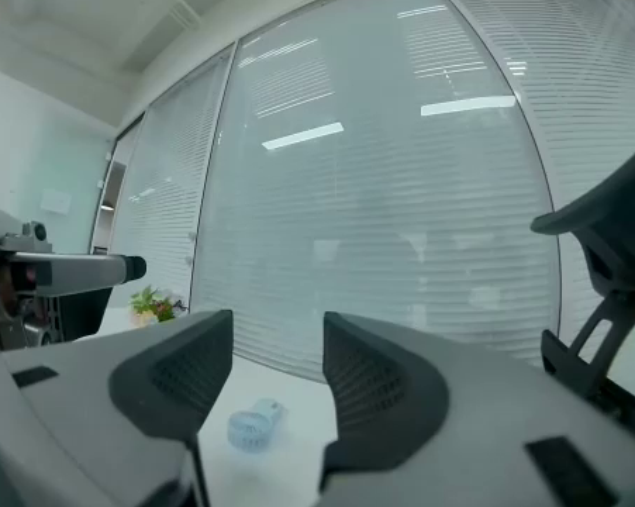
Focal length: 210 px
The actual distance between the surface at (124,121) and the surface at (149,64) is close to 103 centimeters.
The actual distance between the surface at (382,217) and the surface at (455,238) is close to 17 centimeters.
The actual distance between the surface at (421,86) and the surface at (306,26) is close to 68 centimeters.
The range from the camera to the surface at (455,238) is 45 centimeters.
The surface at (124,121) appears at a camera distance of 144 centimeters.
